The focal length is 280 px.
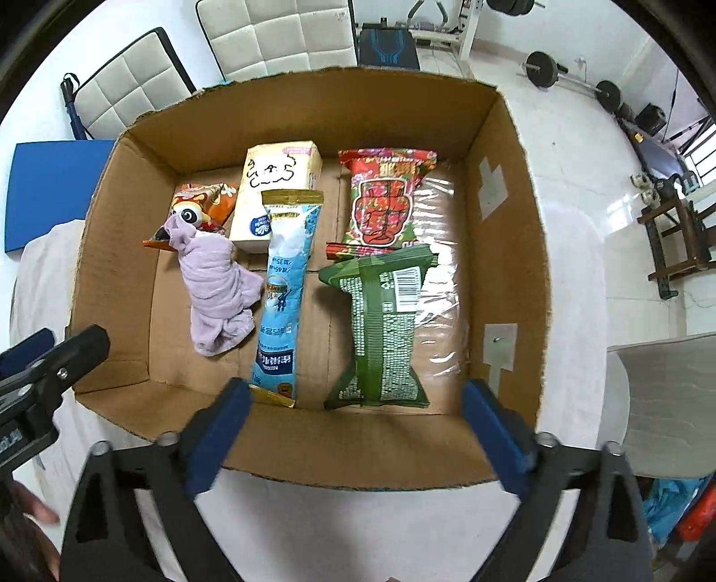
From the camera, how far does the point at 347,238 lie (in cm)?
20.0

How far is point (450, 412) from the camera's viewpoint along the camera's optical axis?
205 millimetres

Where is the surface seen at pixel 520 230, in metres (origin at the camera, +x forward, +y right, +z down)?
(0.142, 0.099, -0.045)

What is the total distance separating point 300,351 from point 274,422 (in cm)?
6.5

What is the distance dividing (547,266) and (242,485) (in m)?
0.299

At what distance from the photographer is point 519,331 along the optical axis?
0.464 feet

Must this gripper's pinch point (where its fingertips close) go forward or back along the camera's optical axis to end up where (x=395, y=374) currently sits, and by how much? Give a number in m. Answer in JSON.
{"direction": "forward", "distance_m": 0.041}

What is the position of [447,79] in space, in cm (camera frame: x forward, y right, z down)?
(13.4, 6.2, -15.3)

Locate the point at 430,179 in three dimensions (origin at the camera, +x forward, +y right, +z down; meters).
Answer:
(0.226, 0.066, -0.112)

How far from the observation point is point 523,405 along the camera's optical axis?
0.414ft

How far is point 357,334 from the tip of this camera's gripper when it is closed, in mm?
43

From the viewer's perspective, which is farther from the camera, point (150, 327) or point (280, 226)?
point (150, 327)

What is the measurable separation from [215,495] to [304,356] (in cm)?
18.6

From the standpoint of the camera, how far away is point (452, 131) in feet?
0.605

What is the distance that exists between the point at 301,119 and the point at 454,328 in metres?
0.212

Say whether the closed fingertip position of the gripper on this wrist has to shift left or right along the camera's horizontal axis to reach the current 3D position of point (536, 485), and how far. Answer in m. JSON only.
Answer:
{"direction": "right", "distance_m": 0.047}

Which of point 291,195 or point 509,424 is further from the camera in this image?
point 291,195

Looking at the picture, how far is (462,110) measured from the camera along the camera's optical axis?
160mm

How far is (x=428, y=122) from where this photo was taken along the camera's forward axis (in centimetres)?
17.9

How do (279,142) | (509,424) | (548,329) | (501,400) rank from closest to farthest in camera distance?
(509,424), (548,329), (501,400), (279,142)

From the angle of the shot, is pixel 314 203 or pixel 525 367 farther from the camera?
pixel 314 203

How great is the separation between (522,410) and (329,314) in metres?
0.160

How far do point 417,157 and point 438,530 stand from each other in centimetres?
34.0

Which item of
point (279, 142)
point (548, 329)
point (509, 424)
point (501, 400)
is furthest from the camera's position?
point (279, 142)

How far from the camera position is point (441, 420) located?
192 millimetres

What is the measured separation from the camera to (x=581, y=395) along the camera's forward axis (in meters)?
0.202

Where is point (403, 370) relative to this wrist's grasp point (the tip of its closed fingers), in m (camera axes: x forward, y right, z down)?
(0.041, 0.028, 0.005)
